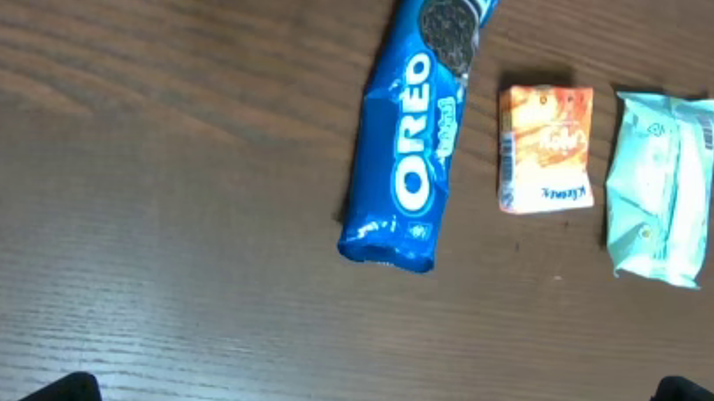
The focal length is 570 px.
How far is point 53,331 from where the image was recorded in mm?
298

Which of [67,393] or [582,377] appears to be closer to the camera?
[67,393]

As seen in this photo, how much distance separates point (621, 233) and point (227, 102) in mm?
257

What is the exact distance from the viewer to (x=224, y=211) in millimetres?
315

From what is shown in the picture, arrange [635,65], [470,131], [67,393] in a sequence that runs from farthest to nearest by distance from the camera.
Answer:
[635,65] → [470,131] → [67,393]

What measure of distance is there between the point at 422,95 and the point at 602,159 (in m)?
0.147

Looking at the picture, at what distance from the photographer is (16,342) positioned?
0.294 metres

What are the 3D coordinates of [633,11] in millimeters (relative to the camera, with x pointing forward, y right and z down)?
(371, 183, -125)

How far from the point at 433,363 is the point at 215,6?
244 mm

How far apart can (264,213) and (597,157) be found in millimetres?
220

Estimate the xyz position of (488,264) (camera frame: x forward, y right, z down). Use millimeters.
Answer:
(359, 83, 41)

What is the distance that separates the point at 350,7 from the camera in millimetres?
324

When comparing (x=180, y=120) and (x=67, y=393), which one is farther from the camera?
(x=180, y=120)

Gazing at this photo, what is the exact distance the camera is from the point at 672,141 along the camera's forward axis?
35.1 centimetres

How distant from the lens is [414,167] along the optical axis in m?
0.310

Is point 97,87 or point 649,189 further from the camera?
point 649,189

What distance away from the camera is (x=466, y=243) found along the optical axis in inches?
13.94

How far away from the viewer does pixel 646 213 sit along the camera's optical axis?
14.10 inches

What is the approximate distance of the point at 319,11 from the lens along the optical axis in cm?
31.9

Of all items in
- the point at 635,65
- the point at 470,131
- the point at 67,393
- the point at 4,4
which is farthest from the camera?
the point at 635,65

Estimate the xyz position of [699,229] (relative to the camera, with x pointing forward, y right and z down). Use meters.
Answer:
(0.363, 0.223, 0.019)

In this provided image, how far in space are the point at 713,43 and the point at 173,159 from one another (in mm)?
367

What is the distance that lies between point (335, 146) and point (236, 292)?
0.099m
